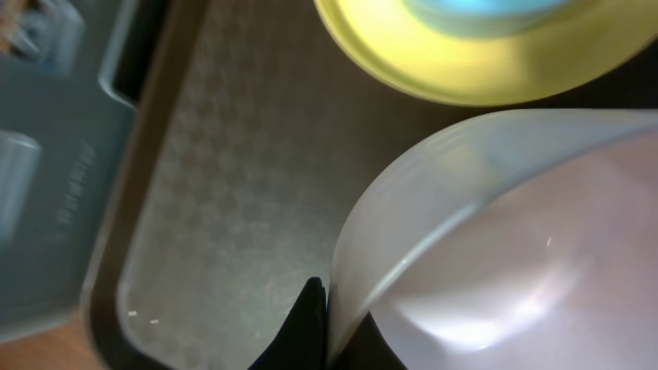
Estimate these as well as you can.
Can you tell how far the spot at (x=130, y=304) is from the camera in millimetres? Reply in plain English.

In this image, the depth of the spot at (x=130, y=304) is roughly 216 millimetres.

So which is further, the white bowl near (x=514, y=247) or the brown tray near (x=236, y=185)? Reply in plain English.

Between the white bowl near (x=514, y=247) and the brown tray near (x=236, y=185), the greater distance from the camera belongs to the brown tray.

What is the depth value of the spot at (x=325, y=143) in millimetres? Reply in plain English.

The range from the camera to the spot at (x=325, y=143) is 196 millimetres.

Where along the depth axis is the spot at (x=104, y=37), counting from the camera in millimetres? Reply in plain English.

The spot at (x=104, y=37) sits 180 millimetres from the camera.

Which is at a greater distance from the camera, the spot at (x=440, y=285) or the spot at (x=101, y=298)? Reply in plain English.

Between the spot at (x=440, y=285) and the spot at (x=101, y=298), the greater distance from the camera belongs to the spot at (x=101, y=298).

